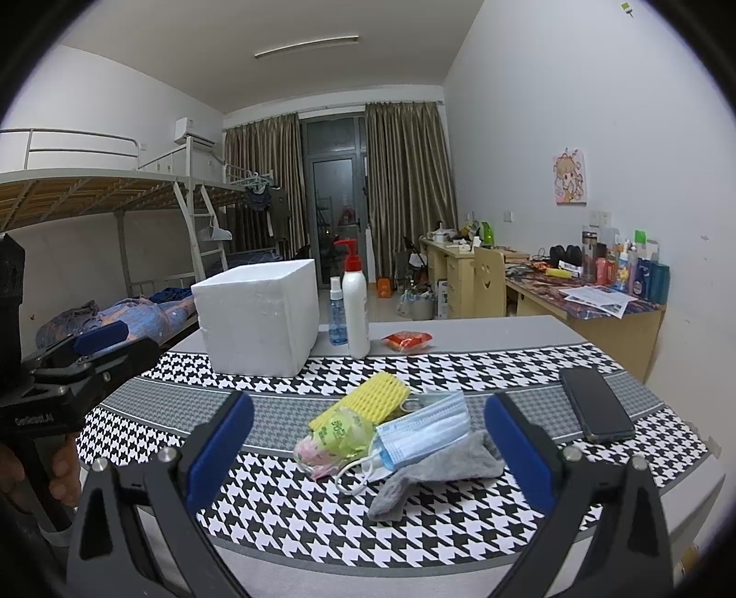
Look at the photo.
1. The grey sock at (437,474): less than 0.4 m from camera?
yep
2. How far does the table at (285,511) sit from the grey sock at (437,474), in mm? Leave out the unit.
135
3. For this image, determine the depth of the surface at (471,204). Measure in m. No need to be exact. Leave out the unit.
2.88
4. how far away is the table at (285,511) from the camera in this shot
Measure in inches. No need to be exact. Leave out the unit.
8
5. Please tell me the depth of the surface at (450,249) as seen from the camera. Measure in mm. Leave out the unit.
2087
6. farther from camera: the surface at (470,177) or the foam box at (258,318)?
surface at (470,177)
